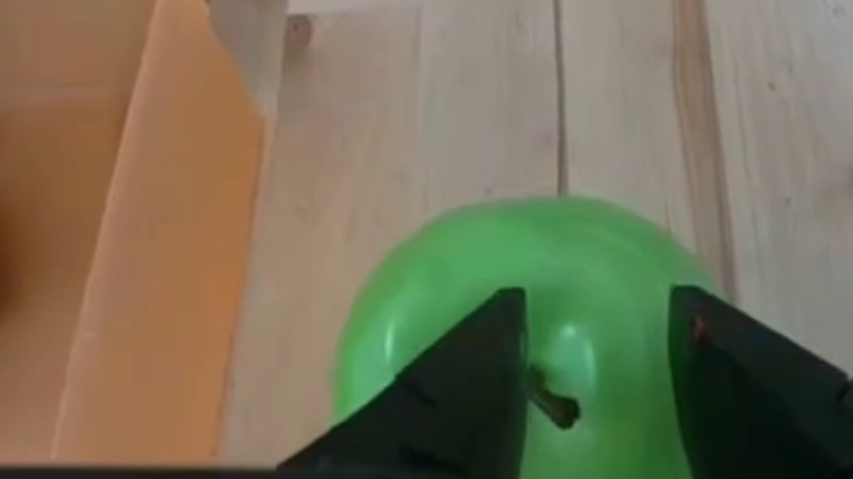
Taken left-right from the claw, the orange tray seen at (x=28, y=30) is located 15.1 cm to the left.
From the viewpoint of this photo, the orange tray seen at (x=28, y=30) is 20.1 cm away.
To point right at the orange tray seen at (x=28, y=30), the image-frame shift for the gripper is up.
